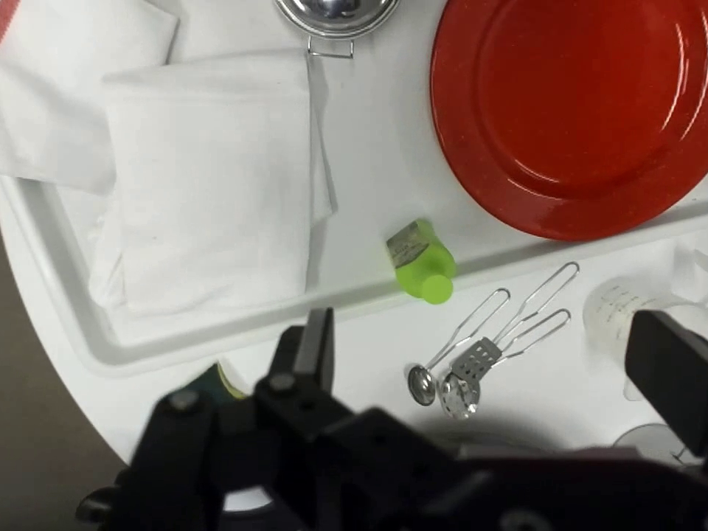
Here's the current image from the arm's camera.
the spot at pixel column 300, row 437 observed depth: 10 cm
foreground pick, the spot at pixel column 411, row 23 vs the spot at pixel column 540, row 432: the spot at pixel column 411, row 23
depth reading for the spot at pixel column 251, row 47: 40 cm
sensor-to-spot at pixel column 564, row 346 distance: 51 cm
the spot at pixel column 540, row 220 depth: 44 cm
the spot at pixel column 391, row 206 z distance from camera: 45 cm
